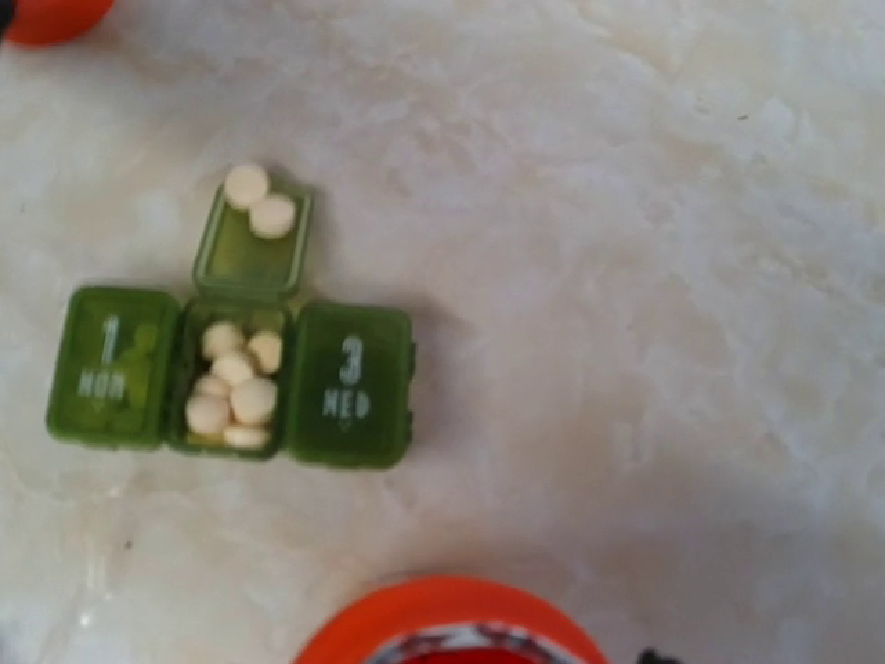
Prompt: If a slot were cut just big enough for the lid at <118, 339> to pass through lying flat, could the stray pill at <246, 183> also pass through it? Answer in JSON.
Response: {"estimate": "yes"}

Prompt: From the viewpoint of someone facing the lens, which side is the orange bottle at <35, 21> on when compared to the stray pill at <246, 183>, left or right? Answer in JSON.
Response: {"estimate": "right"}

Prompt: Suppose the picture is spun 180°: on which side of the orange bottle at <35, 21> does the stray pill at <246, 183> land, right or left? Answer in JSON.
Response: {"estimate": "left"}

Prompt: In a top-to-bottom list of what's in the photo, would the lid be placed after the orange bottle at <35, 21>? Answer in JSON.
Response: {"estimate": "yes"}

